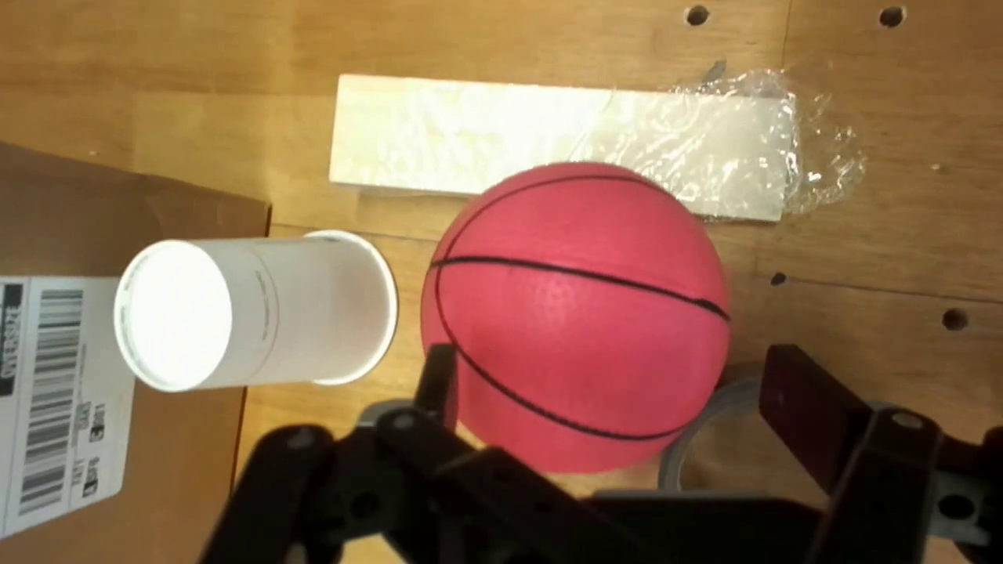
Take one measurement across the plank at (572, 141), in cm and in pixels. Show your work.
Real size ≈ 21.2 cm
Opposite edges: (334, 122), (788, 160)
Size in pixels = √((788 - 334)² + (160 - 122)²) = 456 px
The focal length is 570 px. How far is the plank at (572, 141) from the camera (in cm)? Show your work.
Depth = focal length × real size / size in pixels = 570 × 21.2 / 456 = 26.5 cm
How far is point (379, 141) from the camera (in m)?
0.28
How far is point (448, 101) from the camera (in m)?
0.28
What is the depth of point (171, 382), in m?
0.23
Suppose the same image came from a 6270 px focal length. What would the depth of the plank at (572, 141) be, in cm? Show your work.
Depth = focal length × real size / size in pixels = 6270 × 21.2 / 456 = 291.5 cm
